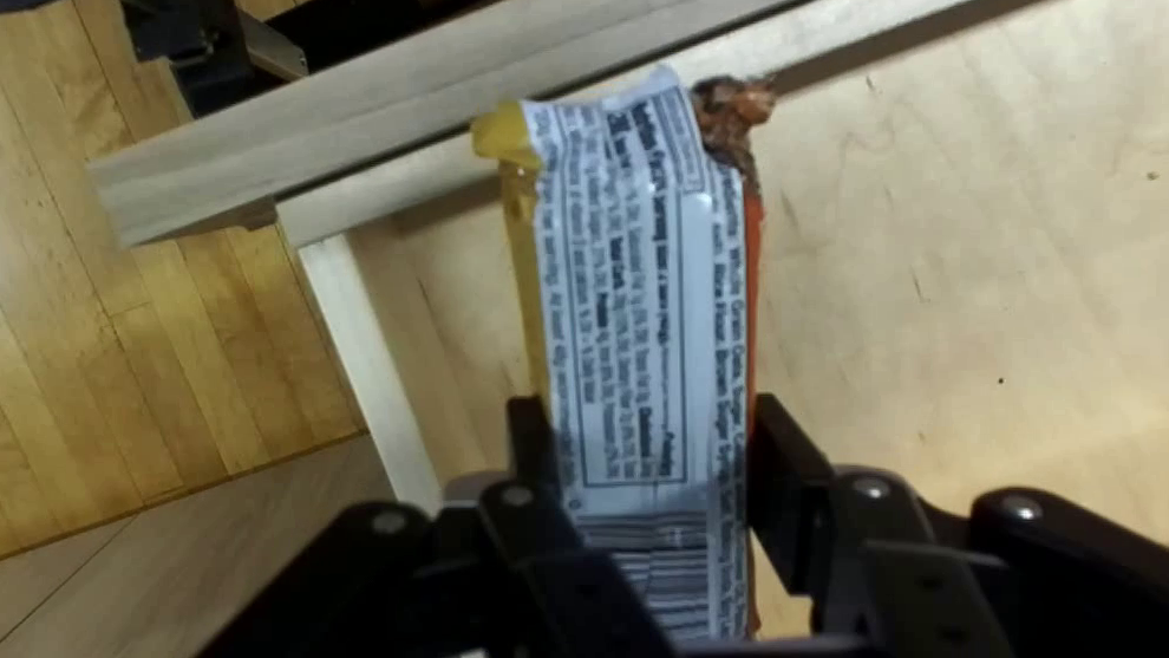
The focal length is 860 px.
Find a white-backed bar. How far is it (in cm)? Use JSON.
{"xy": [632, 295], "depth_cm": 14.1}
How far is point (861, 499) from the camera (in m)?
0.123
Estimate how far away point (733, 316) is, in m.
0.141
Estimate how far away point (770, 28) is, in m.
0.194
